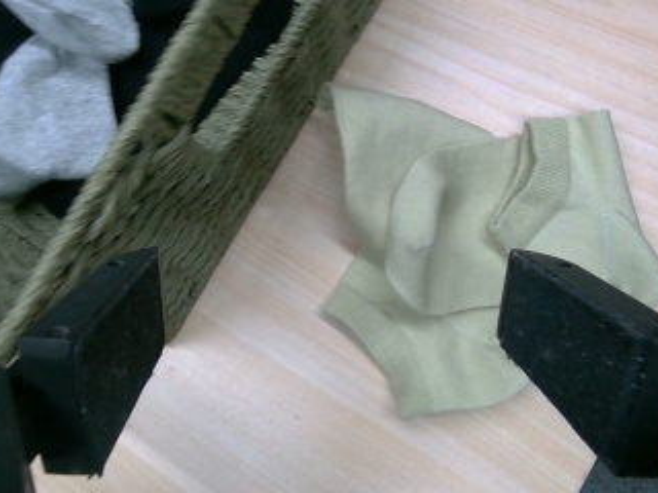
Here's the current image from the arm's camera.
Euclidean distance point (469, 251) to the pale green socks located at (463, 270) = 1.0 centimeters
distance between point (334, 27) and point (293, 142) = 5.9 centimeters
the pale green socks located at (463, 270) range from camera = 22.4 centimeters
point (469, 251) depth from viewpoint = 22.4 centimeters
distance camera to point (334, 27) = 20.5 centimeters
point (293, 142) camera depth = 23.7 centimeters
